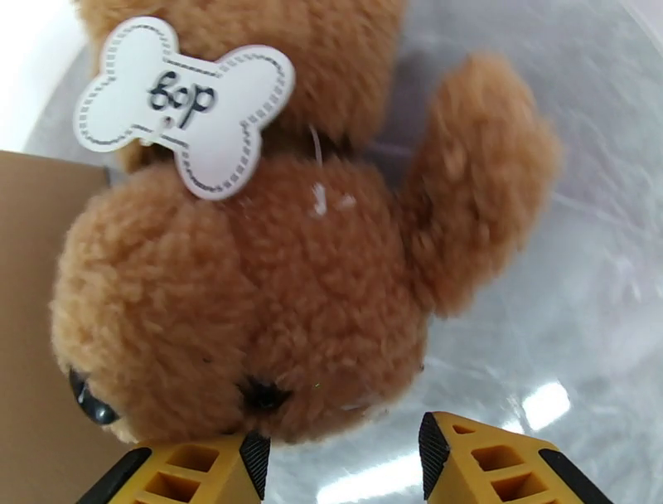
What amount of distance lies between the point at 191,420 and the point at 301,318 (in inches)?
1.33

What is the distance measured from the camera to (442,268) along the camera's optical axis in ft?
0.267

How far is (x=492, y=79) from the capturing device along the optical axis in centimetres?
6.5

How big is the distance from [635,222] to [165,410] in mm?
203

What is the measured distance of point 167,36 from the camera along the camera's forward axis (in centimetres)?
6.1

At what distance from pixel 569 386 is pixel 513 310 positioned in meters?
0.056

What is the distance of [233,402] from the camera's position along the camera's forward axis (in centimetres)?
6.7

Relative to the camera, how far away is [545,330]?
0.143 meters

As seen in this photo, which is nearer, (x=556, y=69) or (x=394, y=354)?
(x=394, y=354)

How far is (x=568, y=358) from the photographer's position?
0.456ft

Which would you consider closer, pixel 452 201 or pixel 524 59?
pixel 452 201

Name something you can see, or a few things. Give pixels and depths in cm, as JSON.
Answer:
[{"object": "bone-shaped tag", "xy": [183, 99], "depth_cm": 6.3}, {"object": "brown teddy bear", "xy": [273, 273], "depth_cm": 6.9}]

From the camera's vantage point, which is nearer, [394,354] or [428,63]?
[394,354]

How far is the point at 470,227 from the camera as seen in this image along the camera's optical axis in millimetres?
77

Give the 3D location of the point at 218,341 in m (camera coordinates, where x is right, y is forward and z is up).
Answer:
(-0.024, 0.064, -0.017)

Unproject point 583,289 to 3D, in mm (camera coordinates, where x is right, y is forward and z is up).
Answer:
(116, 137, -18)

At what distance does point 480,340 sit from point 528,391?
4.0cm

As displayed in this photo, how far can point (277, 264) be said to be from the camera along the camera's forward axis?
0.069m
